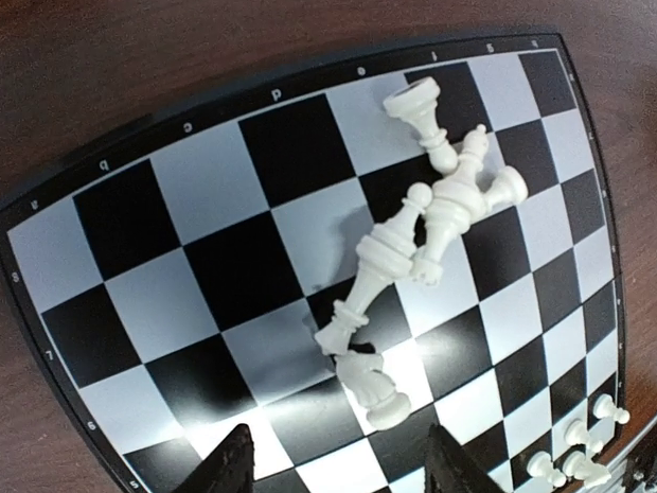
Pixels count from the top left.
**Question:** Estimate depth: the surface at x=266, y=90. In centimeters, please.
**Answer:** 11.2 cm

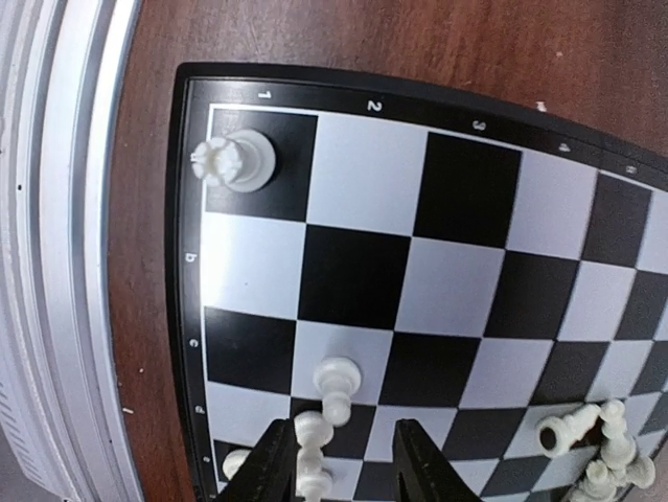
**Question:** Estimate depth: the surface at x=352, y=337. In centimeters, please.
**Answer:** 11.3 cm

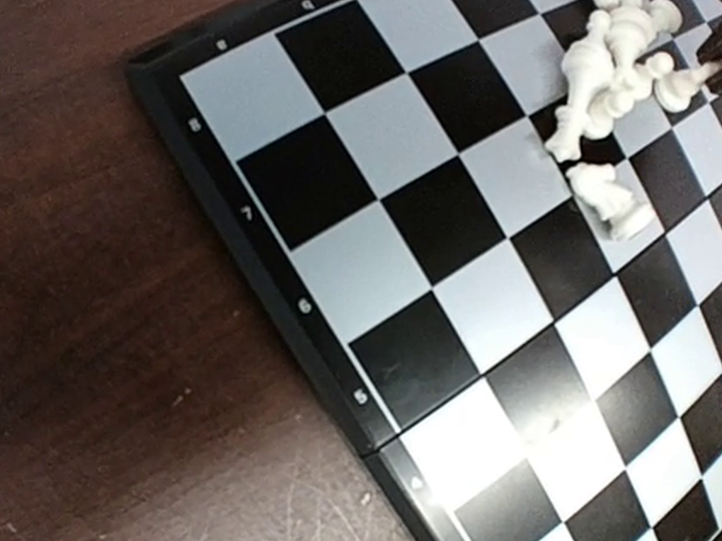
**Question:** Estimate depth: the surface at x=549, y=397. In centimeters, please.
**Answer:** 18.2 cm

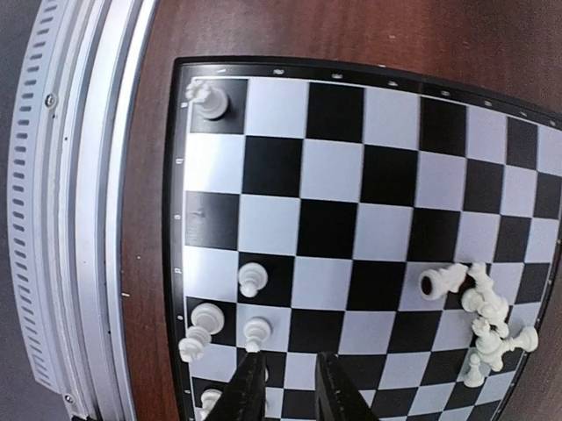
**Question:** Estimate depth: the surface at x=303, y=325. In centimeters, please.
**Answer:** 16.6 cm

